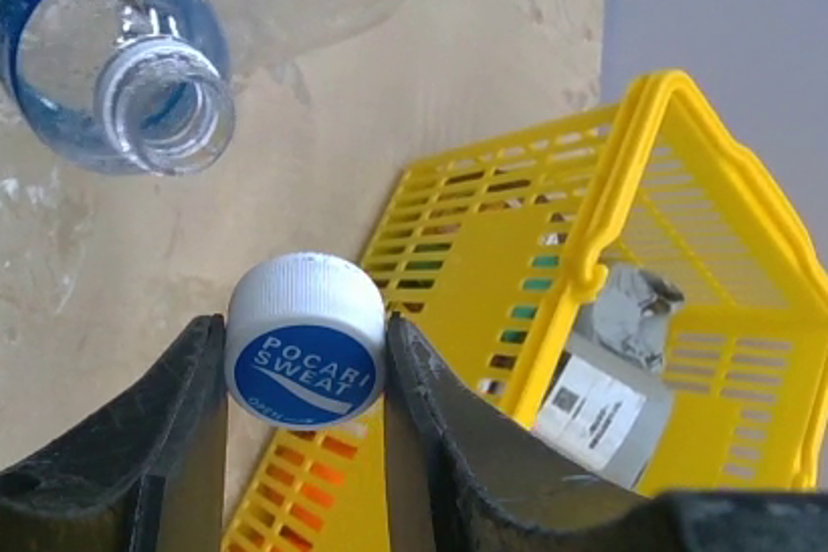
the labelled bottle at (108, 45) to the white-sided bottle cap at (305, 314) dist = 11 cm
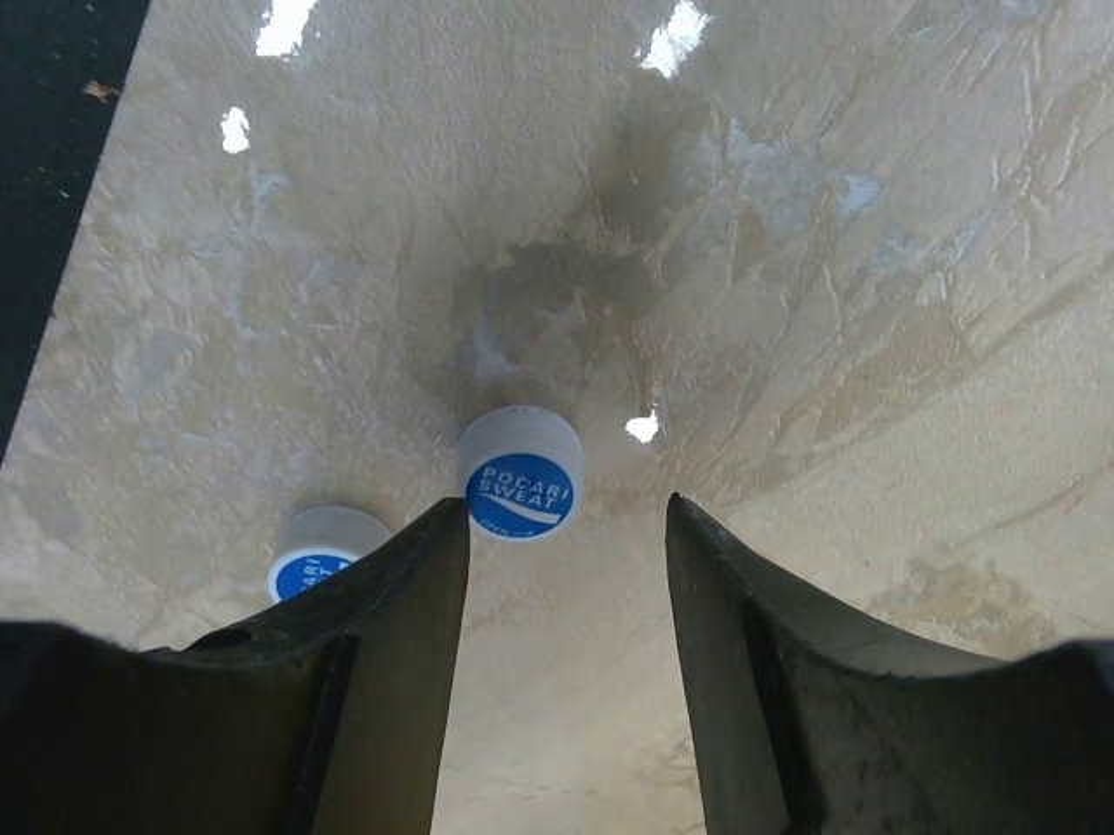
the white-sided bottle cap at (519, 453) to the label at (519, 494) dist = 1 cm
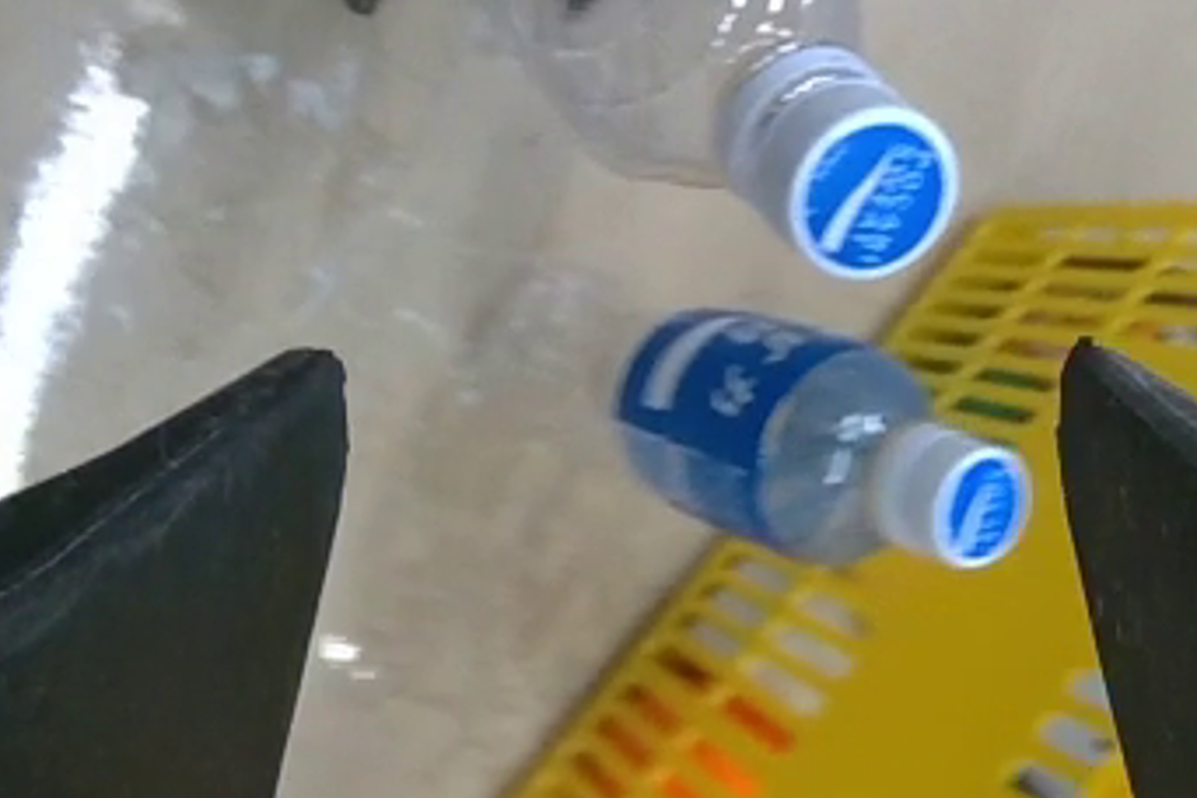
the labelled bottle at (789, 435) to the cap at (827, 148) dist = 15 cm
